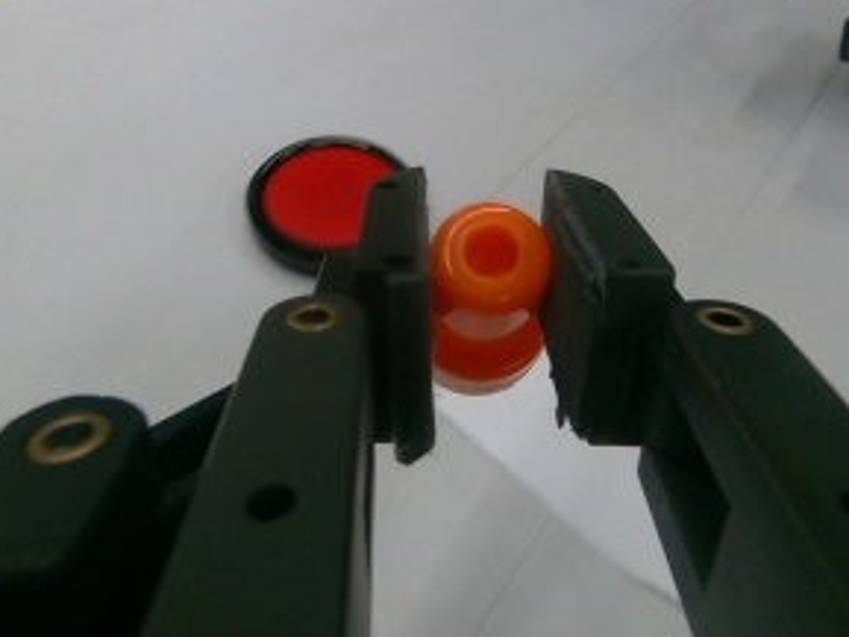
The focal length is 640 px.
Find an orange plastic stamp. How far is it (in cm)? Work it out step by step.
Location: (489, 245)
Opposite edges: (492, 204), (492, 391)
Size in pixels = 391 − 204 = 187 px
Physical size ≈ 3.2 cm
Distance from the camera = focal length × physical size ÷ size in pixels = 640 × 3.2 ÷ 187 = 11.0 cm
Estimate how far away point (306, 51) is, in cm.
32.9
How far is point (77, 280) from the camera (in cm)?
22.6
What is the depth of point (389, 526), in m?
0.18
